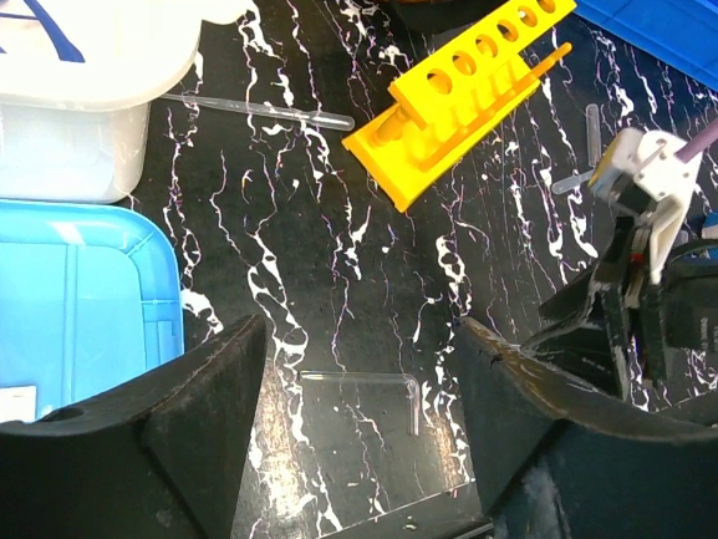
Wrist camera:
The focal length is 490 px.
The estimated depth of the spot at [96, 237] from the camera is 31.4 cm.
The estimated depth of the spot at [151, 452] from the camera is 7.2 cm.
The estimated depth of the spot at [505, 352] from the camera is 11.0 cm.
The estimated depth of the spot at [235, 264] from the camera is 35.3 cm.
The estimated depth of the spot at [578, 54] from the camera is 56.5 cm.
The estimated depth of the spot at [573, 227] from the camera is 49.5 cm.
Looking through the camera, the spot at [92, 274] is about 30.8 cm away.
As the crow flies, the spot at [505, 352] to the spot at [578, 54] is 57.8 cm.
